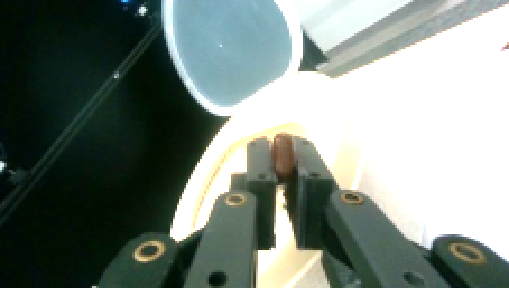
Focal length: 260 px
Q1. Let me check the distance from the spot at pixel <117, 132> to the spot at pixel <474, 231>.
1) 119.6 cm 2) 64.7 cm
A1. 1)

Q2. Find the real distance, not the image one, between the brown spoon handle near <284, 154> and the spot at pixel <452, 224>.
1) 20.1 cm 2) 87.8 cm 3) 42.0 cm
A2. 1)

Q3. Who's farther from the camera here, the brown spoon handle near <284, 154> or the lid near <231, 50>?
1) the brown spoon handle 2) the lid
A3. 2)

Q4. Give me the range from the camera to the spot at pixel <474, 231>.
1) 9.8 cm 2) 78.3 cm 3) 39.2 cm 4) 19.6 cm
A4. 4)

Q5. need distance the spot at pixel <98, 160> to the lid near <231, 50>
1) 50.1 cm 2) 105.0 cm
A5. 2)

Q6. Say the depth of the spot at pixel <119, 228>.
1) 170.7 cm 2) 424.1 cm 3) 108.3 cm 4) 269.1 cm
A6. 3)

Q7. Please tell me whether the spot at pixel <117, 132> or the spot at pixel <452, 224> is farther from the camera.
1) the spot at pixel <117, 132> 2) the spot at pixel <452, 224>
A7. 1)

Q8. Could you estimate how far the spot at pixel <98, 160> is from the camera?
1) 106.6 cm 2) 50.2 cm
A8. 1)

